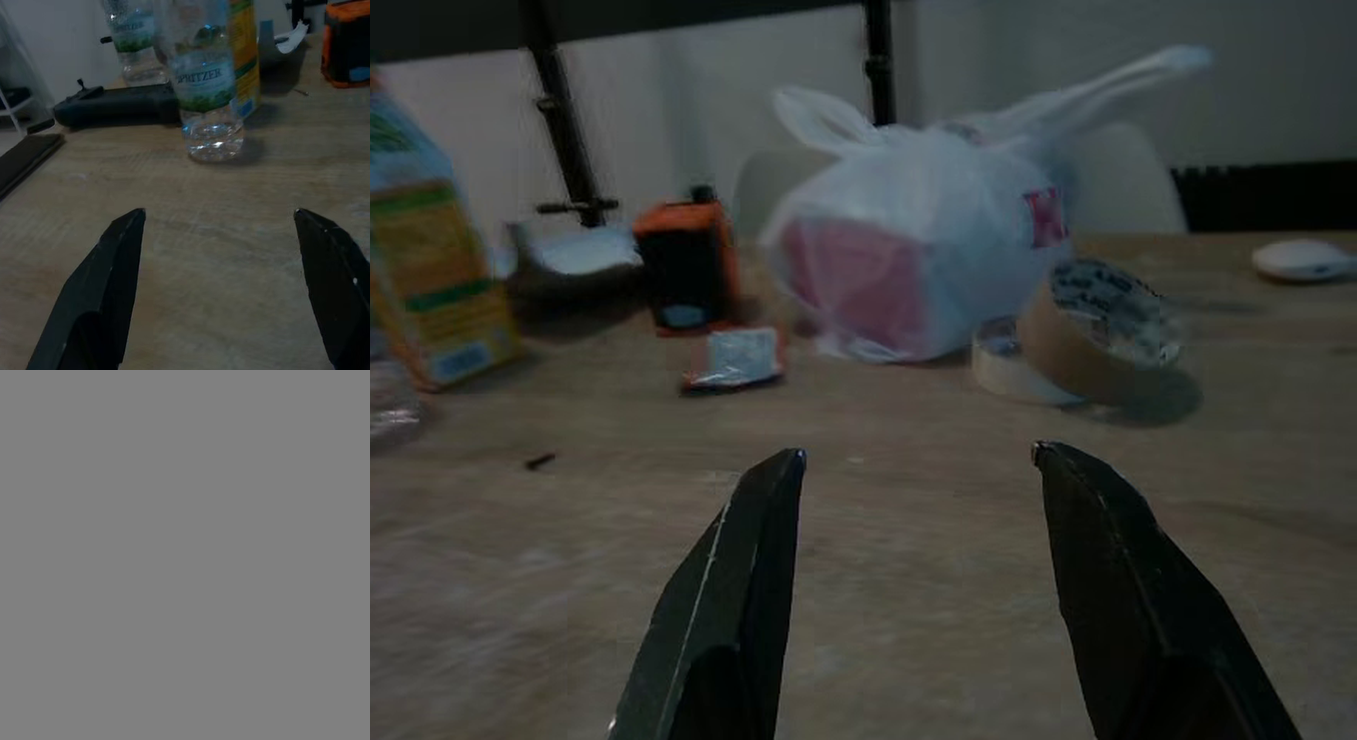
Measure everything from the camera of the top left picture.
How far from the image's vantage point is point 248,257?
8.36 inches

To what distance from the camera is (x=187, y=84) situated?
27.2 cm

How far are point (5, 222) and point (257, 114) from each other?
0.296 metres

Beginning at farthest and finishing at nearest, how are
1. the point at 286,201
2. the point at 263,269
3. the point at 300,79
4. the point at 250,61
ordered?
the point at 300,79, the point at 250,61, the point at 286,201, the point at 263,269

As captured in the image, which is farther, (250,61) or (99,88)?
(99,88)

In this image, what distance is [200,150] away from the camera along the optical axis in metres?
0.314

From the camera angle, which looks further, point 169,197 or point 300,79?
point 300,79

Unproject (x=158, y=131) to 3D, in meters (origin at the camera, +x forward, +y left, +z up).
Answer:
(0.400, 0.033, 0.068)

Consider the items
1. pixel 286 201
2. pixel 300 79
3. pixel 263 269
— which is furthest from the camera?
pixel 300 79

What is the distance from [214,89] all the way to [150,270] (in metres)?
0.159

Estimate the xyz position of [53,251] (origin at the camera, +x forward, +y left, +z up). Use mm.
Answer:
(263, 107, -54)

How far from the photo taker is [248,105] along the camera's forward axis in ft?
1.206

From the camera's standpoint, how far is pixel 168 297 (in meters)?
0.202

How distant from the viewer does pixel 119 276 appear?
8.1cm

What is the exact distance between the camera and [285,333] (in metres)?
0.167

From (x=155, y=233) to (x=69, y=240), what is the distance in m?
0.075

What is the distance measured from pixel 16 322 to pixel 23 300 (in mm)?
18

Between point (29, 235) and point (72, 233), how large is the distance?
0.145 feet

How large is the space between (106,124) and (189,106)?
0.205 m

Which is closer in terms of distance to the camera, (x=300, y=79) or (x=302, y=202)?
(x=302, y=202)

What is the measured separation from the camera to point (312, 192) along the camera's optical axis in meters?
0.250

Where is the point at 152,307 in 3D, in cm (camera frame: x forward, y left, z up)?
(19.9, 2.0, -7.7)

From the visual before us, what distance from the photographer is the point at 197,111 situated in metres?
0.285
